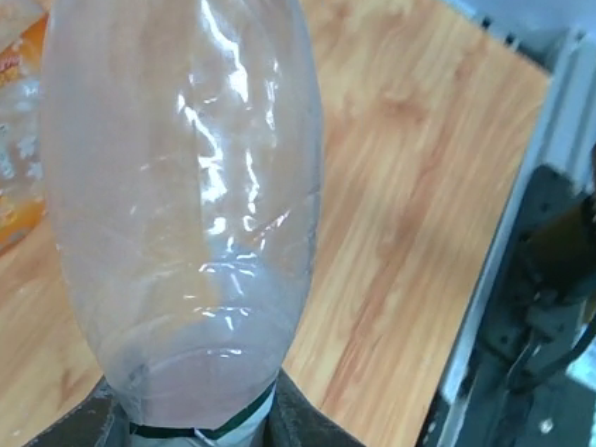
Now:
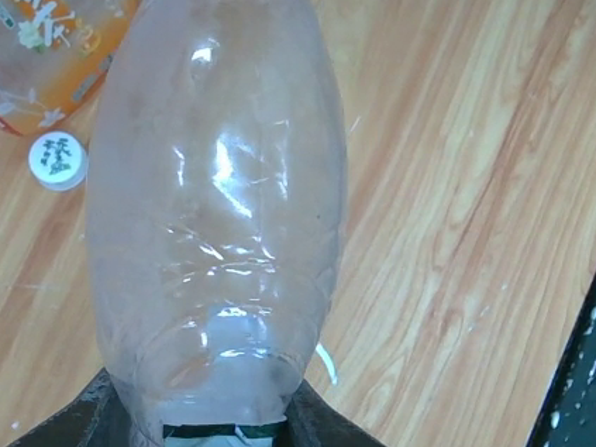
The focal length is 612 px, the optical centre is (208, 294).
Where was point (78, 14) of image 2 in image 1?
[4, 193]
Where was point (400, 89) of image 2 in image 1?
hidden
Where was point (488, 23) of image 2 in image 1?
[331, 273]
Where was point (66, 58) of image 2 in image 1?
out of view
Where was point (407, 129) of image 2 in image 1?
hidden
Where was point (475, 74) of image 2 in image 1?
[319, 311]
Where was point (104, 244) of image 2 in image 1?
moved
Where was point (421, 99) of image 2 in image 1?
hidden
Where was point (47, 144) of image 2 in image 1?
out of view
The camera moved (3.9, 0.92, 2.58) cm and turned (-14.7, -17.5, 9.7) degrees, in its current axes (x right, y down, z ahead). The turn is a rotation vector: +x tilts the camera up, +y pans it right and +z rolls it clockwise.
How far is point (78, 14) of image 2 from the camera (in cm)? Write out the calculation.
Match in image 1: (4, 193)
Lens distortion: small
Without the rotation = (4, 193) rotated by (14.7, 17.5, -9.7) degrees = (163, 53)
Shift in x = 163 - 78 = 85 px
Pixels from centre = 163 - 208 = -45 px
Depth = (focal length * move right - pixels from centre * move ahead) / shift = (612 * 3.9 - (-45) * 2.58) / 85 = (2386.8 - (-116.1)) / 85 = 2502.9 / 85 = 29.4 cm
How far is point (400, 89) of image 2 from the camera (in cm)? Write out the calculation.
Match in image 1: hidden, so can't triangulate
Estimated depth: about 33.0 cm
